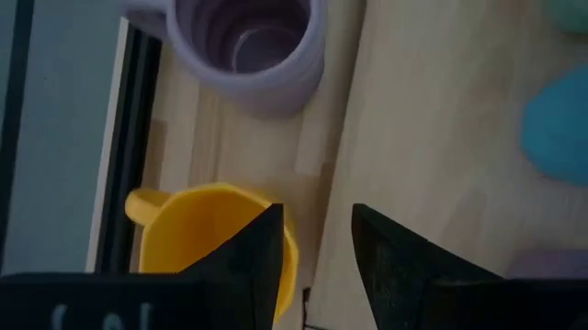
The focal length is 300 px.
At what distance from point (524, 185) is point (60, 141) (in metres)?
1.28

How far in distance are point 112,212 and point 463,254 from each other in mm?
263

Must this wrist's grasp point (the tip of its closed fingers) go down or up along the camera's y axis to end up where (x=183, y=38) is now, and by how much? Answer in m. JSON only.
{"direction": "up", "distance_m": 0.084}

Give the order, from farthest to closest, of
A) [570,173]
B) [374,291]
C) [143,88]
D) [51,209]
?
[51,209] > [143,88] > [570,173] > [374,291]

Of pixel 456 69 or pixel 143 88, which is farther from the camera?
pixel 143 88

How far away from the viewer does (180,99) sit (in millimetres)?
248

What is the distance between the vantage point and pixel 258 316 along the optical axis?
6.4 cm

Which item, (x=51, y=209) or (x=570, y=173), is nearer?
(x=570, y=173)

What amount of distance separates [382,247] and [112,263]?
9.45 inches

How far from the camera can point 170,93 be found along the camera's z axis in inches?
9.78

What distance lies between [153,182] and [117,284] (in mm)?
239

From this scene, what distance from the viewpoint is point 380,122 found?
201 mm

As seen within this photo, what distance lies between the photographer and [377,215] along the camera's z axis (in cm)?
9.3

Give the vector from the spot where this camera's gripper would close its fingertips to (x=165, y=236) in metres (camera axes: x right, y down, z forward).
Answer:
(-0.082, 0.019, 0.055)

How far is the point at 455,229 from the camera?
197mm

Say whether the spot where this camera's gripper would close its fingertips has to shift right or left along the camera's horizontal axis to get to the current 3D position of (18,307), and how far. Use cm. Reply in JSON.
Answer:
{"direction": "left", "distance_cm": 4.2}

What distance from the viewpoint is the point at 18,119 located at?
1.05 m

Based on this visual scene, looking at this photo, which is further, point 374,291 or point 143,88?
point 143,88

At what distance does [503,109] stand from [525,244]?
3.59 inches

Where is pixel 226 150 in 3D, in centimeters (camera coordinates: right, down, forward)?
(-5.7, -1.4, 24.6)

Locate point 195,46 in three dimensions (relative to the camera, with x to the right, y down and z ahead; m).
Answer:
(-0.052, -0.063, 0.153)

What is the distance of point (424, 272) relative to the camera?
60 millimetres

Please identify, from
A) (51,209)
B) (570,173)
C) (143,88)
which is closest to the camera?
(570,173)

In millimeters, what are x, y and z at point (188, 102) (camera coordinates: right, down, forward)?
(-89, -55, 247)

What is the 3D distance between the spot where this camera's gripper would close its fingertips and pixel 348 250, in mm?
101

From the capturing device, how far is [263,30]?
0.22 meters

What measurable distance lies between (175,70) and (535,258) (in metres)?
0.30
